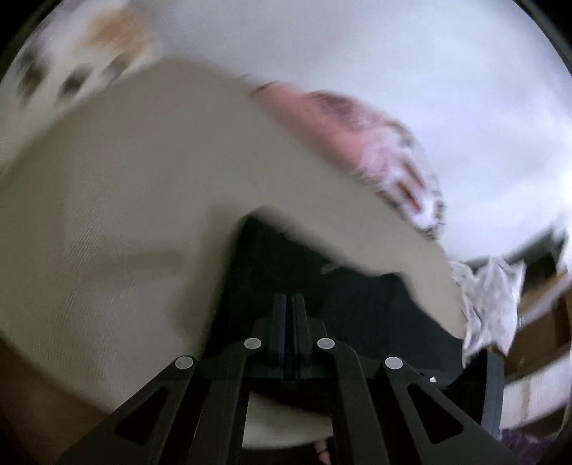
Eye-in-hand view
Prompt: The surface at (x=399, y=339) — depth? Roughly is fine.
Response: Approximately 0.29 m

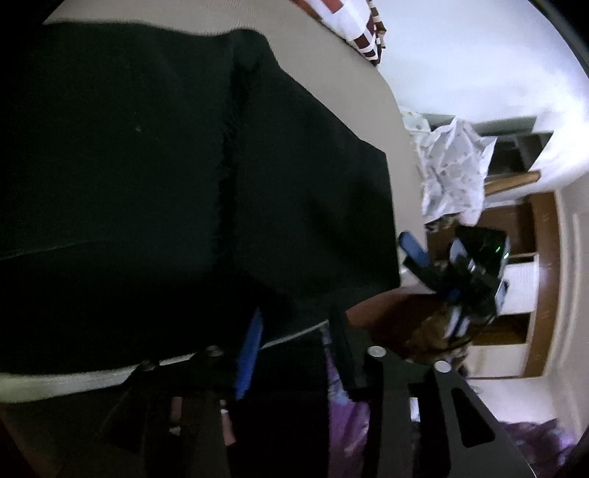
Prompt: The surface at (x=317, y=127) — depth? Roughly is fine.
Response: Approximately 0.18 m

